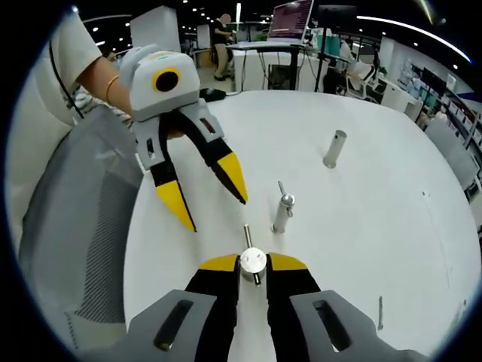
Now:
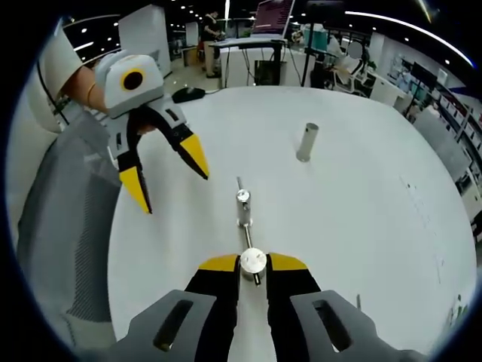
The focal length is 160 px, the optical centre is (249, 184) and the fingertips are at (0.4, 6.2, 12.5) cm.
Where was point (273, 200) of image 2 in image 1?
[304, 205]
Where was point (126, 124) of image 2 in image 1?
[158, 129]
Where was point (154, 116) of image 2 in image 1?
[187, 125]
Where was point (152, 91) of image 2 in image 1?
[187, 95]
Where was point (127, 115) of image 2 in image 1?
[157, 119]
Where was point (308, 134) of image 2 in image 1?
[337, 141]
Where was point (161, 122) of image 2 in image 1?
[195, 132]
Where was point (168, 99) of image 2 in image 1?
[203, 106]
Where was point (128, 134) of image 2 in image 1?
[161, 142]
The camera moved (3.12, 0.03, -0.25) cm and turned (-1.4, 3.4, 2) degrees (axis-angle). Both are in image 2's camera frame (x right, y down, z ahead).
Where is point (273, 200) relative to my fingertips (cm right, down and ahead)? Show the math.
In image 1: (304, 205)
Lens distortion: too large to triangulate
Estimated depth ≈ 21.1 cm
Right of the camera = (x - centre x) · depth / focal length = (273 - 249) · 21.1 / 160 = 3.2 cm
Down from the camera = (y - centre y) · depth / focal length = (200 - 184) · 21.1 / 160 = 2.1 cm
From the fingertips = (right, down, depth) - fingertips = (3.2, 2.1, 21.1) - (0.4, 6.2, 12.5) = (2.8, -4.1, 8.6) cm
Would closing now pinch that exact spot? no
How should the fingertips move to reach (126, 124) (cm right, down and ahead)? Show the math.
In image 1: (158, 129)
Lens distortion: too large to triangulate
Estimated depth ≈ 13.3 cm
Right of the camera ≈ -13.9 cm
Down from the camera ≈ -6.8 cm
From the fingertips = (right, down, depth) - fingertips = (-13.9, -6.8, 13.3) - (0.4, 6.2, 12.5) = (-14.3, -13.0, 0.8) cm
Would closing now pinch that exact spot? no
